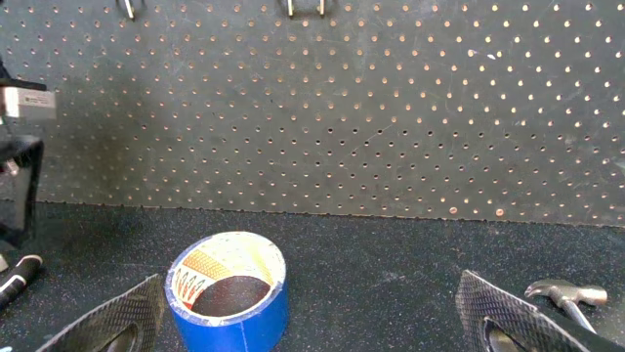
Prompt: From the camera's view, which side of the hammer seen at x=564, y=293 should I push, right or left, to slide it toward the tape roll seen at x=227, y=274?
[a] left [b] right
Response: b

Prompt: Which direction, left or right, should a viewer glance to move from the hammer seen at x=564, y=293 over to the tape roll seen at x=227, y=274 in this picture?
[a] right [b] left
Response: b

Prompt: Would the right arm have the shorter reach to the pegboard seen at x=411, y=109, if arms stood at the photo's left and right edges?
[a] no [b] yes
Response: b

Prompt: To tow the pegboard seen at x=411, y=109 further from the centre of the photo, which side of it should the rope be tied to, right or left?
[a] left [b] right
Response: b

